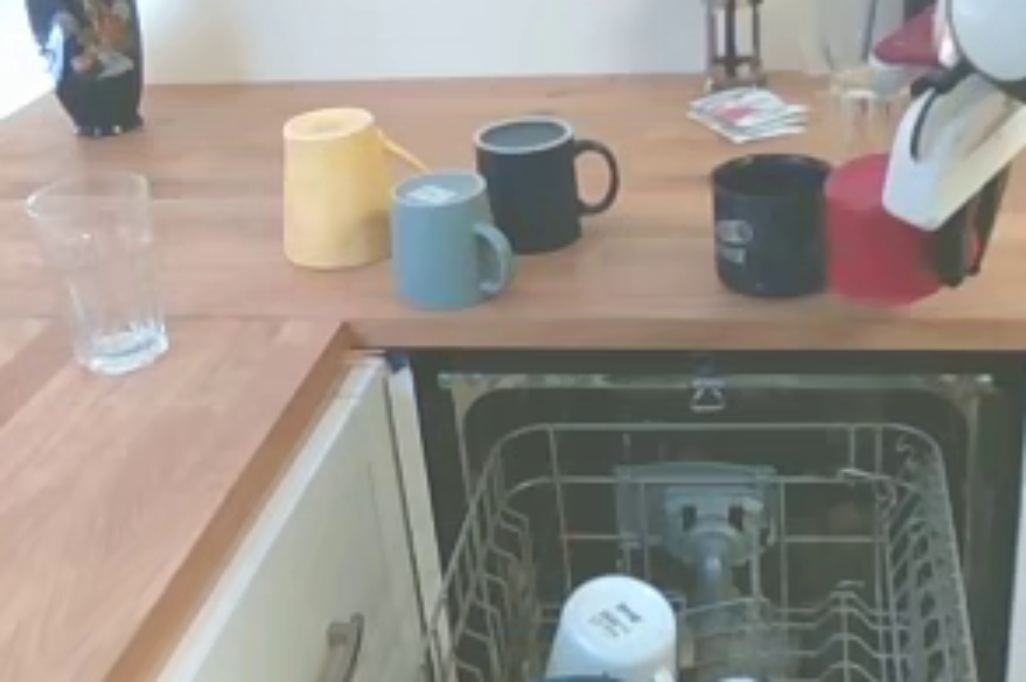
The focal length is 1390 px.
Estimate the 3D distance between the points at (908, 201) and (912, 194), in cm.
0.6
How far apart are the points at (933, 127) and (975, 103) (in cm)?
3.1
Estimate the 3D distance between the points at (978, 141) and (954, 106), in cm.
4.5
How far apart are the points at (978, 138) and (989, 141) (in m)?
0.013
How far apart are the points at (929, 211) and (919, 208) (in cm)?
0.7
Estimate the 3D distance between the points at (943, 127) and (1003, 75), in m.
0.112
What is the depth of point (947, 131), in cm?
80.4
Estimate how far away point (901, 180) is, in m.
0.832
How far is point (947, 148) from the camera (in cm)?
80.7
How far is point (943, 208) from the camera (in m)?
0.837
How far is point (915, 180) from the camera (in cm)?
82.5
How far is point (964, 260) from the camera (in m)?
0.935
